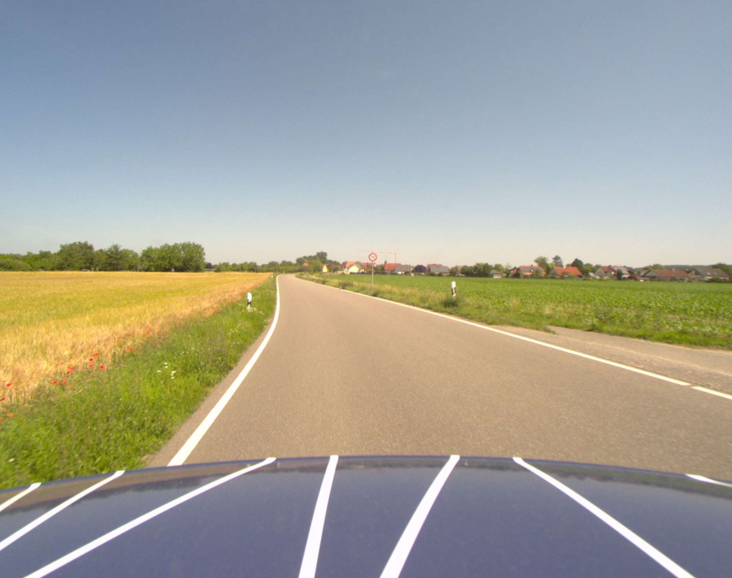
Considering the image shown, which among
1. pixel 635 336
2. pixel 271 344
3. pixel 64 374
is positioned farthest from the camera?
pixel 635 336

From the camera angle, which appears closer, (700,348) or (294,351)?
(294,351)

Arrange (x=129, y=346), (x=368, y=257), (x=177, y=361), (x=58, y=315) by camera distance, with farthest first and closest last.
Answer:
(x=368, y=257), (x=58, y=315), (x=129, y=346), (x=177, y=361)

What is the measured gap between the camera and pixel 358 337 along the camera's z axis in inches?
365

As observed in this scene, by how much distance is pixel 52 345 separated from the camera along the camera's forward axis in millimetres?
7528

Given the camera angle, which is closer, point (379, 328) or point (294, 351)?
point (294, 351)

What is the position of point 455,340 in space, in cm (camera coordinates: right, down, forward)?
(204, 119, 863)

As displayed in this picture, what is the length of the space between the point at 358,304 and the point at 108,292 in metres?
19.1

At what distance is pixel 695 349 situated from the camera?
9160 millimetres

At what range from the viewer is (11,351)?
6.79 metres

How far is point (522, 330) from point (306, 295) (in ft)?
56.8

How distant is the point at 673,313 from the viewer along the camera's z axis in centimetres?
2326

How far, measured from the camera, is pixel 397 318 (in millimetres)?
12478

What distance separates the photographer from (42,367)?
5.69 meters

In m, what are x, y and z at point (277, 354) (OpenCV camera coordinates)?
(-1.96, 1.40, 7.61)

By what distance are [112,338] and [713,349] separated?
13.6 metres

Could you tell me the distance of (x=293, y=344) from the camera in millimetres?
8670

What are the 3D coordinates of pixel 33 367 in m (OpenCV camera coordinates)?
(-5.85, 1.37, 5.79)

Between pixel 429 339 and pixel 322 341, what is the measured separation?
8.58 ft

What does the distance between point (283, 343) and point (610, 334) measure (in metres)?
9.51

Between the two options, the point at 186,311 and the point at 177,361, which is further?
the point at 186,311

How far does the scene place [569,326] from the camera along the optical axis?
12.8 metres

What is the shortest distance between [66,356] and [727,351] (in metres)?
13.9
